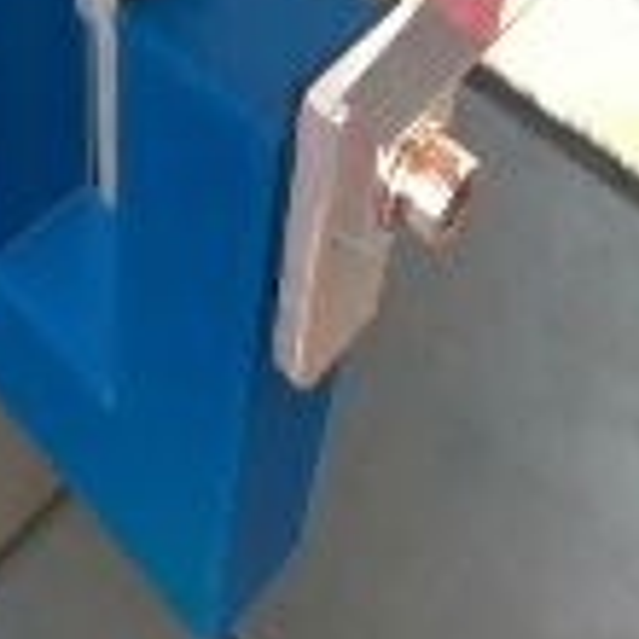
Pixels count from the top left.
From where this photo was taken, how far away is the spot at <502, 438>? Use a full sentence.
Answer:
The spot at <502, 438> is at a depth of 14.2 in.
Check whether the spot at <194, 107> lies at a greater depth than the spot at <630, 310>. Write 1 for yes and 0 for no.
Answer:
0
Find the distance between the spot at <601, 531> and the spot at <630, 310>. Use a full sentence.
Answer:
The real-world distance between the spot at <601, 531> and the spot at <630, 310> is approximately 2.4 in.
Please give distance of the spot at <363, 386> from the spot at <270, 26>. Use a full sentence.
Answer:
The 3D distance between the spot at <363, 386> and the spot at <270, 26> comes to 9.9 in.
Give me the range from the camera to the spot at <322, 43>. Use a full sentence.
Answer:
The spot at <322, 43> lies at roughly 5.3 in from the camera.
